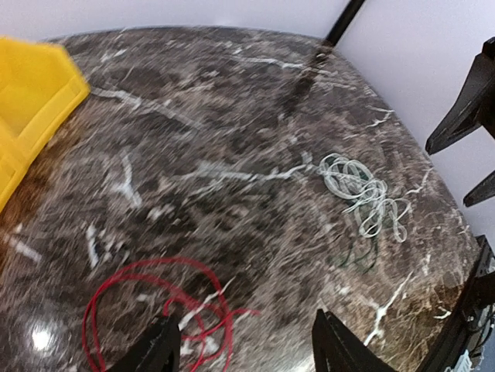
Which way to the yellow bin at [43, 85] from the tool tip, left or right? Left
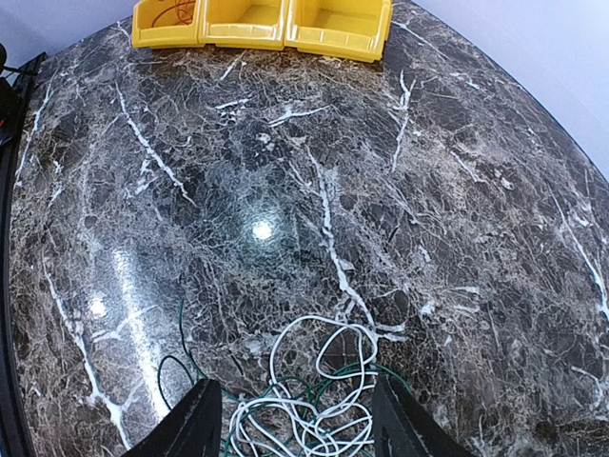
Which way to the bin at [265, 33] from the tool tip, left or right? Left
